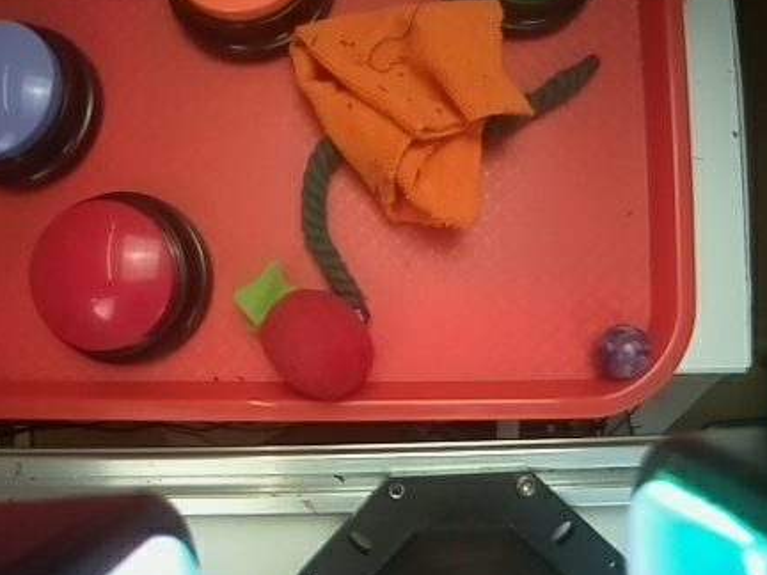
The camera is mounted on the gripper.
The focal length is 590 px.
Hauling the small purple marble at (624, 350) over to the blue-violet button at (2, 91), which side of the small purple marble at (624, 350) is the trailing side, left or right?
Right
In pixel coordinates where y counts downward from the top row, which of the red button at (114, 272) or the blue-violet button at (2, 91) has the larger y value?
The red button
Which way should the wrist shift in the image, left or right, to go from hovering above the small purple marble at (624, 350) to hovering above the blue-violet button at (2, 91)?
Left
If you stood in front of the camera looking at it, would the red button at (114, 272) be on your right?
Yes
